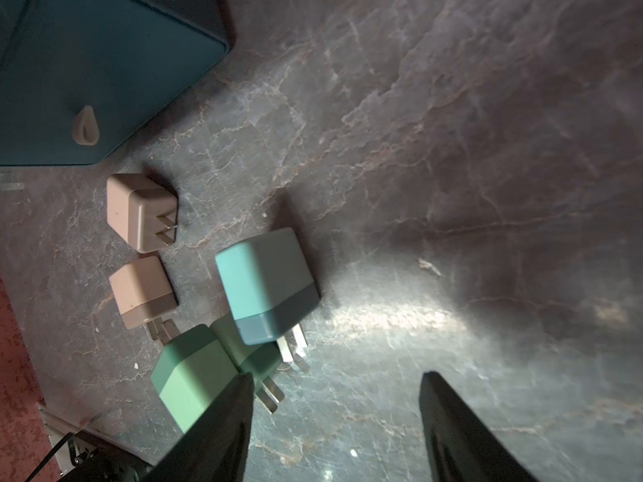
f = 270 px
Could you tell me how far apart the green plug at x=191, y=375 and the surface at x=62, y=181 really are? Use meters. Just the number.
0.285
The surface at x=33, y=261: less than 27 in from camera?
Yes
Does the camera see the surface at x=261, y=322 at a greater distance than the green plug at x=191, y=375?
No
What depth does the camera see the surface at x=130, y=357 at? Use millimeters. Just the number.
305
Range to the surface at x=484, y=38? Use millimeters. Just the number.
95
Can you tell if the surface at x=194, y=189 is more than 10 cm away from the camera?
Yes
